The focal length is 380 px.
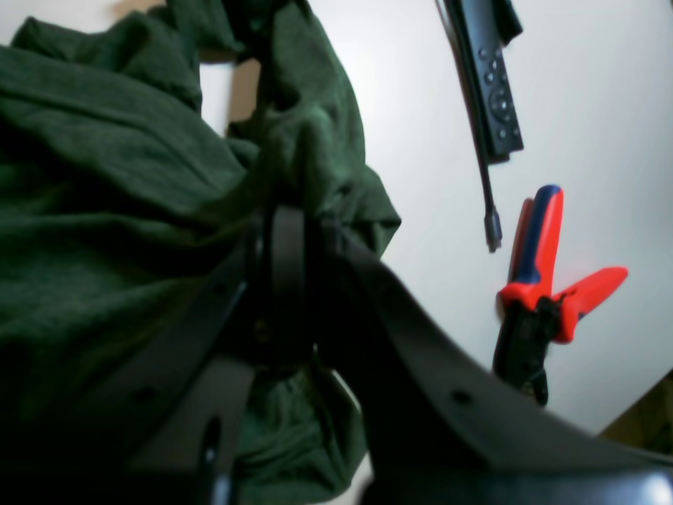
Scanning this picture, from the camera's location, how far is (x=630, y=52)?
48.5 cm

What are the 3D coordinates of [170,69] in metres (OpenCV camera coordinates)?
(-0.071, -0.078, 0.158)

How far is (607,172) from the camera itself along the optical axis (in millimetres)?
428

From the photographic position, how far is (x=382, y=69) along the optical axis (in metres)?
0.28

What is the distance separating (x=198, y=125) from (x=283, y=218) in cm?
8.3

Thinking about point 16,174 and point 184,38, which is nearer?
point 16,174

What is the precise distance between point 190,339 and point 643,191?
56.0cm

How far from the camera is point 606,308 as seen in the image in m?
0.41

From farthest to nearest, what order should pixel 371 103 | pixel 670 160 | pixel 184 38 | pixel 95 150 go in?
pixel 670 160 → pixel 371 103 → pixel 184 38 → pixel 95 150

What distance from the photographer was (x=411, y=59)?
0.29m

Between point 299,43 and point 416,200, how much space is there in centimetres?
14.0

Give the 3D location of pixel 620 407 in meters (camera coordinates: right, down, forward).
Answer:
(0.285, 0.156, 0.411)

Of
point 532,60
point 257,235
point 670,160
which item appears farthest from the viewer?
point 670,160

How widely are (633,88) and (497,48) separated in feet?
0.86

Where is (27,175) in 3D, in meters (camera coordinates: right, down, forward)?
(-0.117, -0.029, 0.136)

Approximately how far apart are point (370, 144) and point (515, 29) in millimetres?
189

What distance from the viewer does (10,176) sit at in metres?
0.13

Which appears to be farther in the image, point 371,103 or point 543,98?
point 543,98

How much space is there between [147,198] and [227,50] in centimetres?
11.9

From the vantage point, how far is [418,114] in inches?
11.51

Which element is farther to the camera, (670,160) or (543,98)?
(670,160)

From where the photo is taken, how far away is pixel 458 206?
1.008ft

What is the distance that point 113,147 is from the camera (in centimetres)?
13.9
